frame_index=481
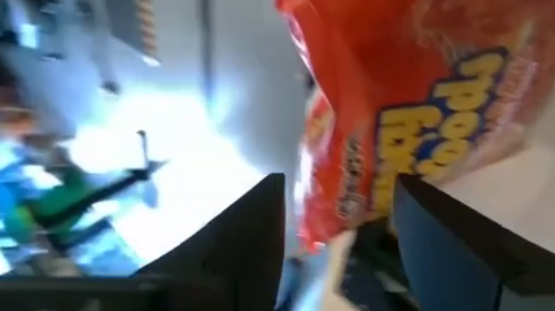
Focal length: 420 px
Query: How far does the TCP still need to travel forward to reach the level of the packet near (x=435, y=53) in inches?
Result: 0.5 inches
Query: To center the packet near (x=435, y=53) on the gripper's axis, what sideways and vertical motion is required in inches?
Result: right: 0.9 inches / up: 1.4 inches
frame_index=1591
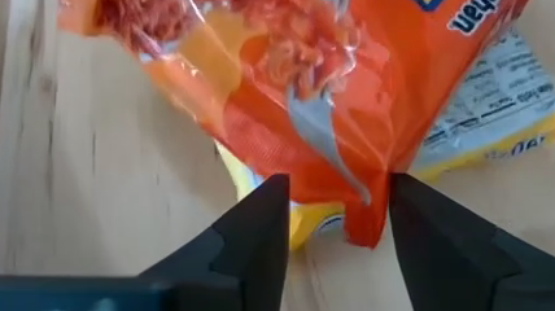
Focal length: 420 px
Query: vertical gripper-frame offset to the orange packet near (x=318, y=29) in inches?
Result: up: 1.6 inches
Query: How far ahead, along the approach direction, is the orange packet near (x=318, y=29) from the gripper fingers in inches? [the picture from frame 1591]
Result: 0.5 inches
